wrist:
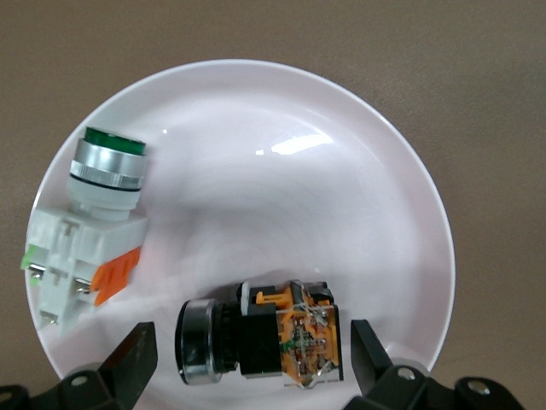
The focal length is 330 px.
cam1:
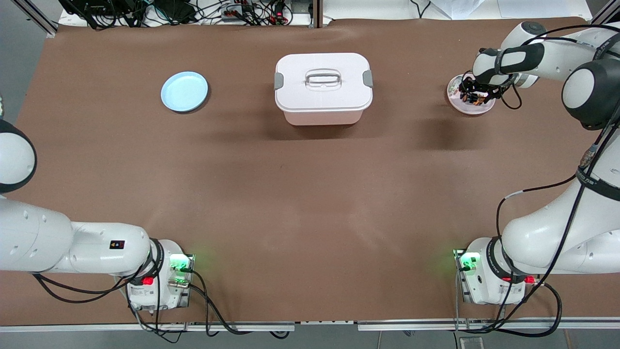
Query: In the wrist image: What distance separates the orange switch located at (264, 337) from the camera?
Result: 13.5 cm
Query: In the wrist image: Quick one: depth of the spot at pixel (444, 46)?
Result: 14.2 cm
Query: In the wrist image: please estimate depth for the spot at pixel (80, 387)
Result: 10.0 cm
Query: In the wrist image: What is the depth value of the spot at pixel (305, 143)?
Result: 14.5 cm
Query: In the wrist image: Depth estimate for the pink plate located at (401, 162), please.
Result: 13.7 cm
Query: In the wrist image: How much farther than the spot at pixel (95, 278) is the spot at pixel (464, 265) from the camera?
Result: 2.8 cm
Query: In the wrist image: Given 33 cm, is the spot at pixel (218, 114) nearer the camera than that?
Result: yes
